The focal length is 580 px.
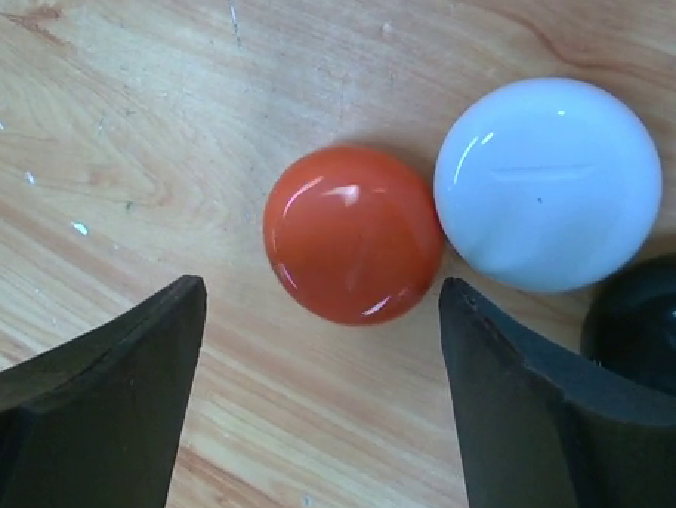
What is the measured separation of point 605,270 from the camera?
0.418 ft

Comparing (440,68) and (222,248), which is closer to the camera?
(440,68)

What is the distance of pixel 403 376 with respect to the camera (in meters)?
0.178

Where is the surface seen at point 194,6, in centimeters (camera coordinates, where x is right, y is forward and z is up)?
(-4.1, 15.9, 7.0)

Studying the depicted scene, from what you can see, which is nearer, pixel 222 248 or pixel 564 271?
pixel 564 271

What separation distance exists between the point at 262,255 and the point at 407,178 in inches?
2.38

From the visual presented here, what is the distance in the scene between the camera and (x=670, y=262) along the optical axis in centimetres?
12.7

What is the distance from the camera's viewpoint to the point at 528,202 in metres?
0.126

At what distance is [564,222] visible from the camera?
12.4 centimetres

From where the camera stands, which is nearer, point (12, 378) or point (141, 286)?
point (12, 378)

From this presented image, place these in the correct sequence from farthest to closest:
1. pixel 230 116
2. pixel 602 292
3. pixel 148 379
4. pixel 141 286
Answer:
pixel 141 286 → pixel 230 116 → pixel 602 292 → pixel 148 379

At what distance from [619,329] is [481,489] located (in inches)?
1.94

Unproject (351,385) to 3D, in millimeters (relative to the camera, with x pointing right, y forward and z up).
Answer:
(4, 187, -42)

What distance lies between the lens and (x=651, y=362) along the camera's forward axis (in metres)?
0.128

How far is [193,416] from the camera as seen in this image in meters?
0.219

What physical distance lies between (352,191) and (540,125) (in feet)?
0.151

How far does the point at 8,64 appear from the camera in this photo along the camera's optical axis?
0.630ft

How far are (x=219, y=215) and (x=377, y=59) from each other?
7.1cm

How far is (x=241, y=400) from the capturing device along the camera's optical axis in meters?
0.207

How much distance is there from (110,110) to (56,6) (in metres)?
0.036

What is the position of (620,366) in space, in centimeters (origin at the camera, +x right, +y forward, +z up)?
(6.4, 13.1, -2.6)

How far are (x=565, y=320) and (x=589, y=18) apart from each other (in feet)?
0.249

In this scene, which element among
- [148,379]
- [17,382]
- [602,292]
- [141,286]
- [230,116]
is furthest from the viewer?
[141,286]
